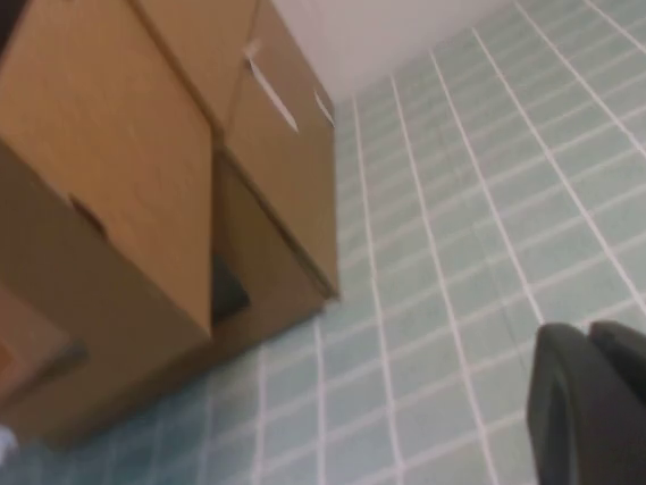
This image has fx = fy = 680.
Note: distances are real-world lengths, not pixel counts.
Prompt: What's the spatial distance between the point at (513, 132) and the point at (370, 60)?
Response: approx. 297mm

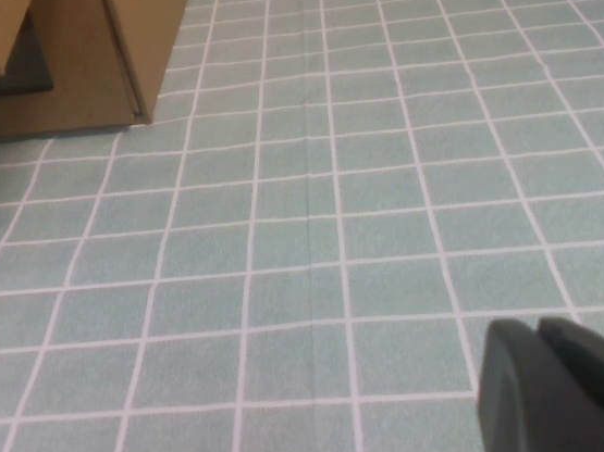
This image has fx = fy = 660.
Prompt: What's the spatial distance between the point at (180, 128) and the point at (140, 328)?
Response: approx. 186mm

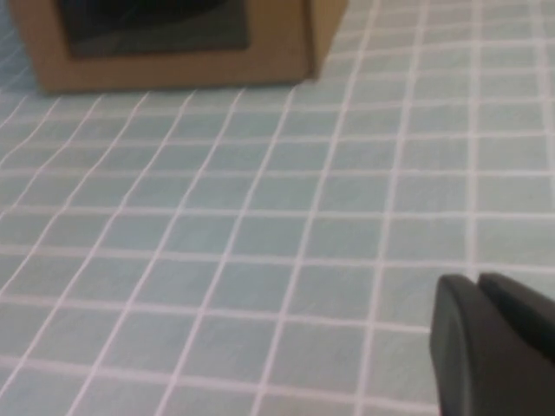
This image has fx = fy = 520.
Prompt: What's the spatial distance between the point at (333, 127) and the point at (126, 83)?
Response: approx. 219mm

